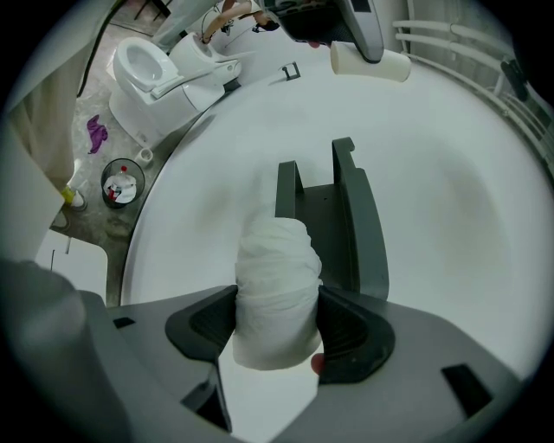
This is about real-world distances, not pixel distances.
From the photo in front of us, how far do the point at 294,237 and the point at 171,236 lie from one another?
0.410 meters

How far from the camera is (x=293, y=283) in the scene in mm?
75

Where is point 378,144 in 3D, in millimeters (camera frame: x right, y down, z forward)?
(204, -154, 202)

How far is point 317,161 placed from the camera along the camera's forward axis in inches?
9.37

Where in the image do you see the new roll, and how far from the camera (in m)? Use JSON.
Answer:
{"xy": [275, 294], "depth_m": 0.071}

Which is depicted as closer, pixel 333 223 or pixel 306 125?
pixel 333 223

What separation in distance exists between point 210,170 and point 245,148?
13.3 centimetres

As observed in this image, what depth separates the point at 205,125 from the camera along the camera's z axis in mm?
682

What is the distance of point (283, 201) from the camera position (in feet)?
0.449

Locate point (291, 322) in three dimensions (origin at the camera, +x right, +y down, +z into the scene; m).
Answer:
(0.009, 0.063, 0.069)

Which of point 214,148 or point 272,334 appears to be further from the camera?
point 214,148

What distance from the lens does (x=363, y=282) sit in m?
0.071

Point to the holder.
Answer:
(346, 216)

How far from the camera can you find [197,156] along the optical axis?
1.600ft

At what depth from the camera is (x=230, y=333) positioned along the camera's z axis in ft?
0.238

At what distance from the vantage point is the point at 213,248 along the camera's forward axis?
24.9cm

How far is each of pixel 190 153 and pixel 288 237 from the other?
745mm

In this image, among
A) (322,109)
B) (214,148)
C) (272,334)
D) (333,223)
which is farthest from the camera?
(214,148)

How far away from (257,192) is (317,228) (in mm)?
146
